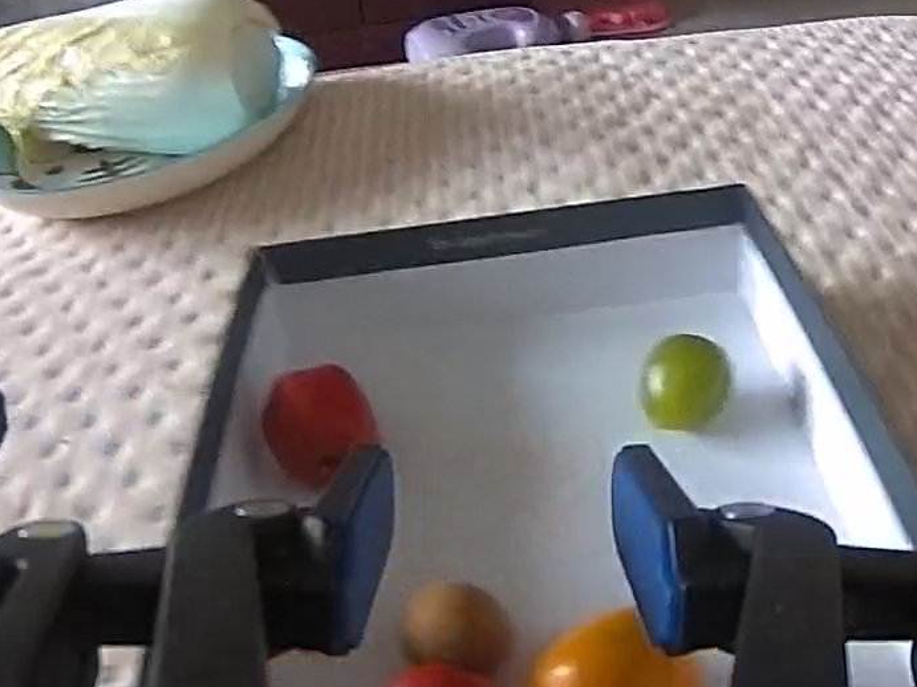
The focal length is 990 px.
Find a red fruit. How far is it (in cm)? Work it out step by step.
Position in the image: (319, 415)
Opposite edges: (270, 452), (361, 392)
Size in pixels = sqrt((361 - 270)^2 + (452 - 392)^2) = 109 px
Real size: about 3.2 cm
Depth = focal length * real size / size in pixels = 990 * 3.2 / 109 = 29.1 cm
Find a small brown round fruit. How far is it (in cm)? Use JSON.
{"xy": [458, 625], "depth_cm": 20.5}
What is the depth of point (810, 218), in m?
0.388
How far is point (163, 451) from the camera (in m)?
0.303
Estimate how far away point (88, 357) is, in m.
0.353
